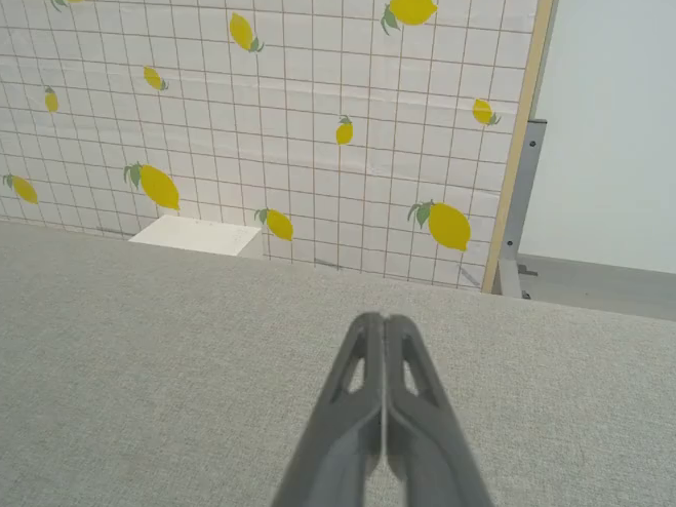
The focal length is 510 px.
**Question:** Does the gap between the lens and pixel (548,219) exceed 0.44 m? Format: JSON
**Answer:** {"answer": true}

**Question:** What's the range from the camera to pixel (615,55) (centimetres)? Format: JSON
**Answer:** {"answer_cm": 91.7}

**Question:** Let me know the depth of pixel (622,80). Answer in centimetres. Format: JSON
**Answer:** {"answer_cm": 93.1}

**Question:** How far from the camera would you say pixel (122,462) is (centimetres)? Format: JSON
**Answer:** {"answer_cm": 27.6}

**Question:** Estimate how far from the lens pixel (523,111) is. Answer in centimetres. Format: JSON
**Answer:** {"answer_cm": 82.5}

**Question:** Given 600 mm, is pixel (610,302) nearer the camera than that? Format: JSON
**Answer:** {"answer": false}

